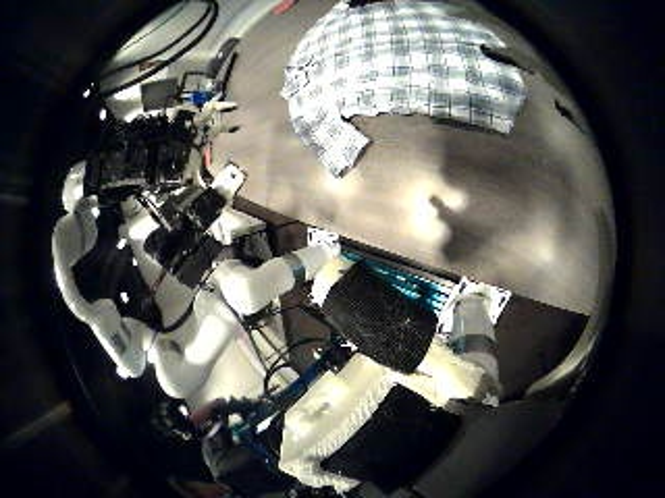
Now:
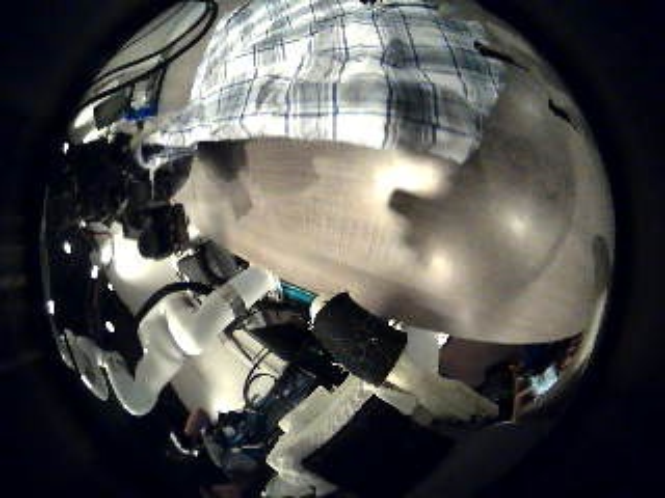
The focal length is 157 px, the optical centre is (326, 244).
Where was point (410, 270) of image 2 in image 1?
[482, 222]
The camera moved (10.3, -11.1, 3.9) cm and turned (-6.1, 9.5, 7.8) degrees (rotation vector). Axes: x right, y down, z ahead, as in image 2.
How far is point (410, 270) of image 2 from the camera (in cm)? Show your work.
Match in image 1: (482, 222)
Lens distortion: too large to triangulate
Depth by eye: about 16.1 cm
